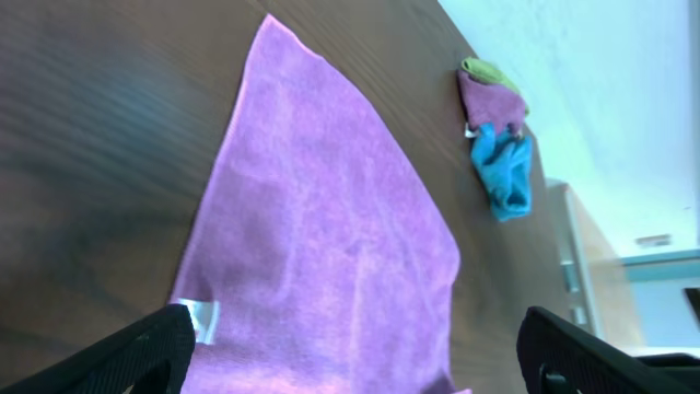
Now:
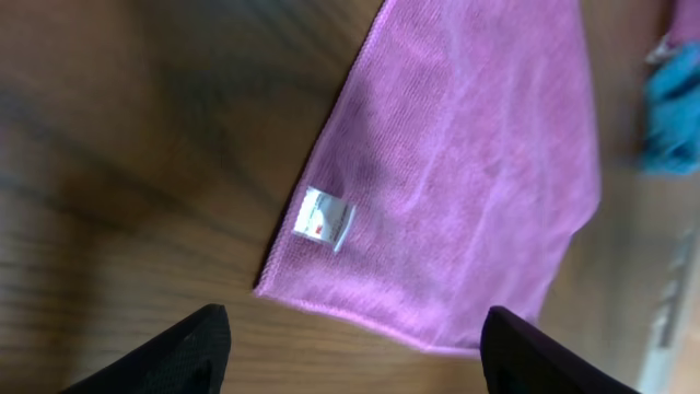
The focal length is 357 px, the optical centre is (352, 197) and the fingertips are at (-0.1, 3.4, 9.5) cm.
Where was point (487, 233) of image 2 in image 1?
[367, 304]
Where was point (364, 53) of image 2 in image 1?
[210, 186]
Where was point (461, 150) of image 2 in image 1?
[318, 240]
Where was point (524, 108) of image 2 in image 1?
[365, 197]
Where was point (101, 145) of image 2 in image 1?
out of view
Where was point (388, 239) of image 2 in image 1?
[265, 327]
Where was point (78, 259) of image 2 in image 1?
out of view
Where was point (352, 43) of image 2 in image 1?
[198, 180]
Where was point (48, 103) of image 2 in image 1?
out of view
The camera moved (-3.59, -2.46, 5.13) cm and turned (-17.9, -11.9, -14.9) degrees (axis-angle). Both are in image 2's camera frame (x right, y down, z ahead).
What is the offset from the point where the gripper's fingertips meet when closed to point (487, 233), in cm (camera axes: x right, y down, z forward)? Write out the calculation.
In image 1: (367, 304)
Lens distortion: small
With the camera's turn undone = (367, 304) rotated by (17.9, 11.9, 14.9) degrees = (427, 201)
Shift in x = 427 - 487 = -60 px
Pixels from centre = 427 - 352 = 75 px
Depth = (focal length * move right - pixels from centre * move ahead) / shift = (357 * (-3.59) - 75 * 5.13) / (-60) = (-1281.63 - 384.75) / (-60) = -1666.38 / (-60) = 27.8 cm
Right of the camera = (x - centre x) * depth / focal length = (487 - 352) * 27.8 / 357 = 10.5 cm
Down from the camera = (y - centre y) * depth / focal length = (233 - 197) * 27.8 / 357 = 2.8 cm
From the fingertips = (right, down, depth) - fingertips = (10.5, 2.8, 27.8) - (-0.1, 3.4, 9.5) = (10.6, -0.6, 18.3) cm
Between the fingers? no
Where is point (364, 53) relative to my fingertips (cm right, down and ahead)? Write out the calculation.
In image 1: (210, 186)
Lens distortion: small
With the camera's turn undone = (210, 186) rotated by (17.9, 11.9, 14.9) degrees = (305, 46)
Shift in x = 305 - 364 = -59 px
Pixels from centre = 305 - 352 = -47 px
Depth = (focal length * move right - pixels from centre * move ahead) / shift = (357 * (-3.59) - (-47) * 5.13) / (-59) = (-1281.63 - (-241.11)) / (-59) = -1040.52 / (-59) = 17.6 cm
Right of the camera = (x - centre x) * depth / focal length = (364 - 352) * 17.6 / 357 = 0.6 cm
Down from the camera = (y - centre y) * depth / focal length = (53 - 197) * 17.6 / 357 = -7.1 cm
From the fingertips = (right, down, depth) - fingertips = (0.6, -7.1, 17.6) - (-0.1, 3.4, 9.5) = (0.7, -10.5, 8.1) cm
Between the fingers? no
